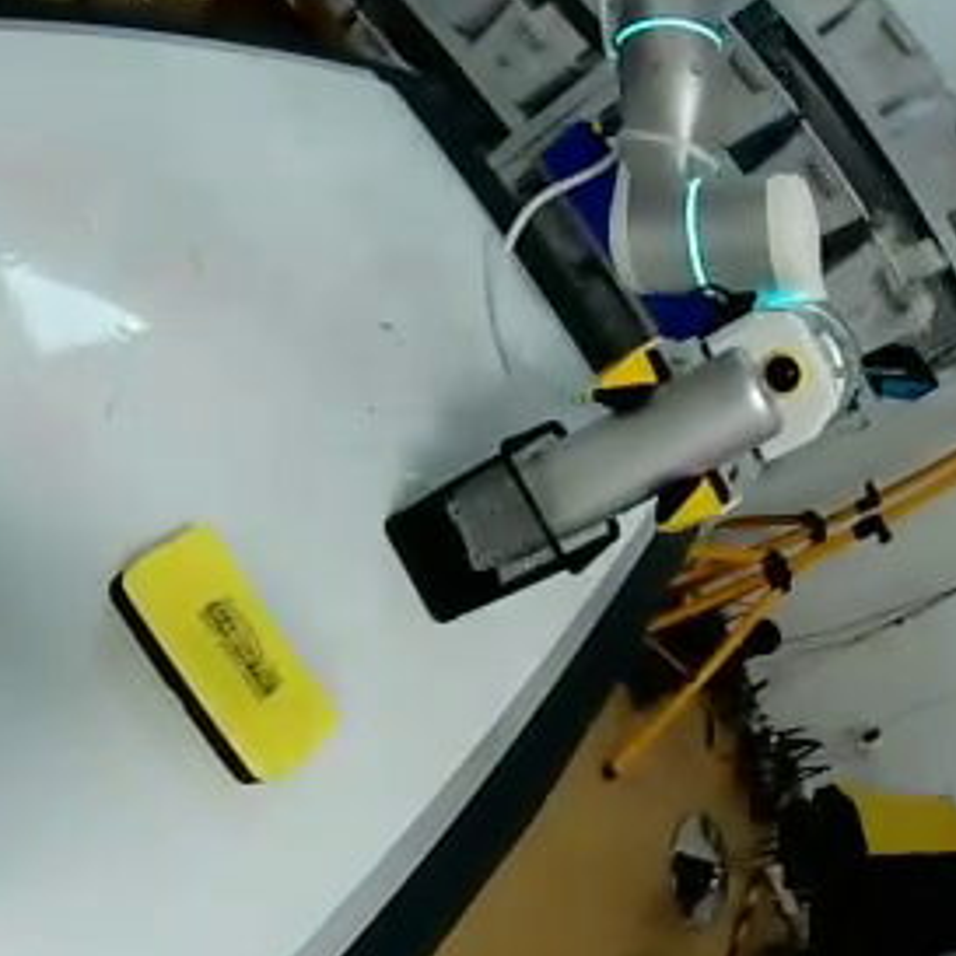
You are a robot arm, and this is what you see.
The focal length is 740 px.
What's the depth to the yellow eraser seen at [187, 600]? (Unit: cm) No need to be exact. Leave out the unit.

30

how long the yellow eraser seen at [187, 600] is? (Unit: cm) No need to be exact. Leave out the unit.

11

